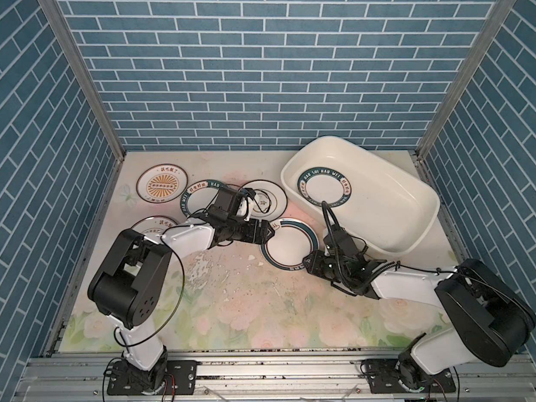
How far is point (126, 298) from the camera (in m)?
0.48
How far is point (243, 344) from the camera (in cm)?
80.1
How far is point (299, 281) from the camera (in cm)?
91.0
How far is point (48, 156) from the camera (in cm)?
84.9
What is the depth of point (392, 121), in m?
1.16
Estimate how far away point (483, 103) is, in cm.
93.8
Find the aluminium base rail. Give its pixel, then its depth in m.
(65, 389), 0.747 m
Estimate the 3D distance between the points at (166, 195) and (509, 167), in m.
1.02
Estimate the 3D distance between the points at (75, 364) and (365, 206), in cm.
93.5
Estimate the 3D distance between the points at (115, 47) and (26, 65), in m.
0.25
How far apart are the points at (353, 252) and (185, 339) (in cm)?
47.9
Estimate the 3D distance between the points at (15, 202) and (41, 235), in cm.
12.7
